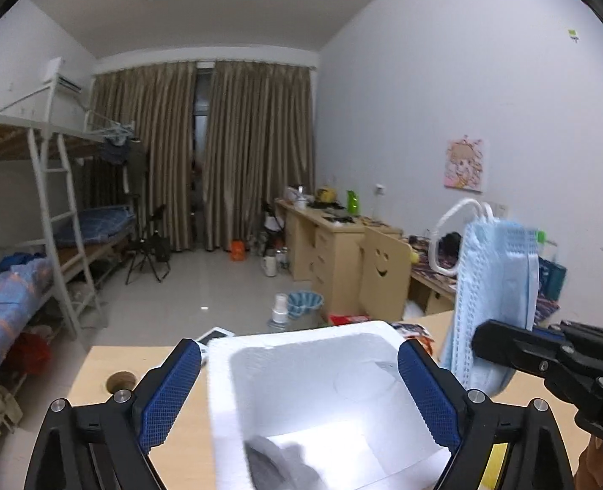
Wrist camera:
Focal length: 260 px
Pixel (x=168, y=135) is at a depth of 114.4in.
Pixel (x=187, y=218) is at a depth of 129.4in.
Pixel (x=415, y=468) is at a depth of 3.6in.
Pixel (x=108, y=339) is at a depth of 52.9in.
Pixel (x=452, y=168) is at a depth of 52.0in.
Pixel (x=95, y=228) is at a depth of 87.1in.
